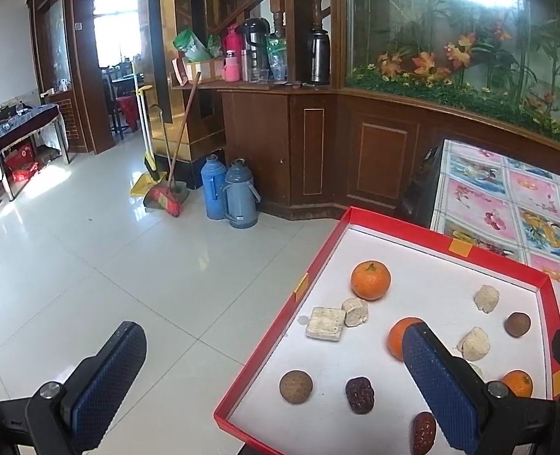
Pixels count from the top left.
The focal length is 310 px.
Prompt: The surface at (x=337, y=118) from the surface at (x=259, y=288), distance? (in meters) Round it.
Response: About 0.91 m apart.

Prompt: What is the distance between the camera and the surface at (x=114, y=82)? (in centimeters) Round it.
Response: Roughly 323 cm from the viewpoint.

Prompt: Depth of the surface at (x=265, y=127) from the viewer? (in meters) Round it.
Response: About 1.52 m.

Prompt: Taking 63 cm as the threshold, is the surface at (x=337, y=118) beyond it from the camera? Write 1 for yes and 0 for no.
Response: 1

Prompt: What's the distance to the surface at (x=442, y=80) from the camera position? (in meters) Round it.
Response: Somewhere near 1.15 m.

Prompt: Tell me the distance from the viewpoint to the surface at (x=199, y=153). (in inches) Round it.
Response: Its depth is about 81 in.

